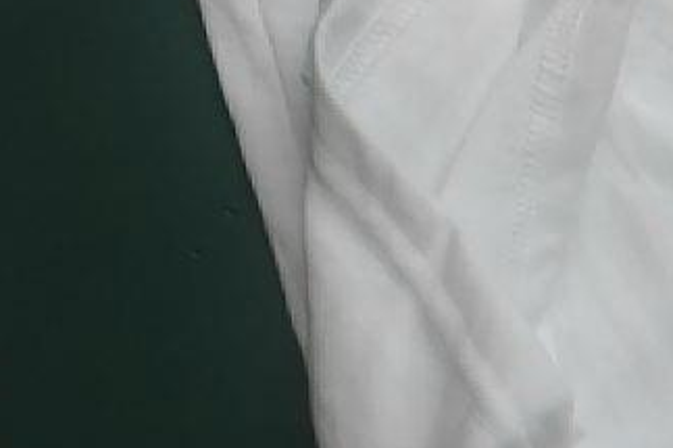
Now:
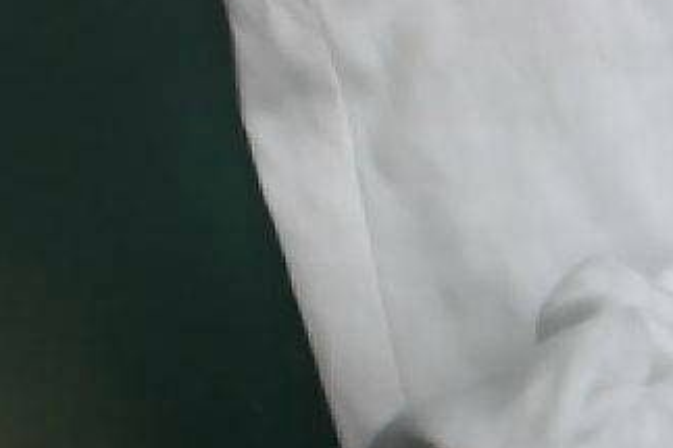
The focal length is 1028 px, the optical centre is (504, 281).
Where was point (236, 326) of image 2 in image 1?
[167, 189]
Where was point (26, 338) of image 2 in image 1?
out of view
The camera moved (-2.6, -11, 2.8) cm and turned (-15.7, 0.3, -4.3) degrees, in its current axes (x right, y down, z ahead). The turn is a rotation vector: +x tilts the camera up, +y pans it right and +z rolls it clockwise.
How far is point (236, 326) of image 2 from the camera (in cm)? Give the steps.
Match in image 1: (167, 189)
Lens distortion: small
With the camera's turn undone = (167, 189) rotated by (15.7, -0.3, 4.3) degrees = (157, -138)
Disparity in y = -138 − 326 = -464 px
Pixels from centre = -138 − 281 = -419 px
Depth = (focal length × move down − pixels from centre × move ahead) ÷ disparity = (1028 × (-11) − (-419) × 2.8) ÷ (-464) = (-11308 − (-1173.2)) ÷ (-464) = -10134.8 ÷ (-464) = 21.8 cm
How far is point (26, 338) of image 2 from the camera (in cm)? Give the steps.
Match in image 1: out of view, so can't triangulate
Depth ≈ 21.4 cm
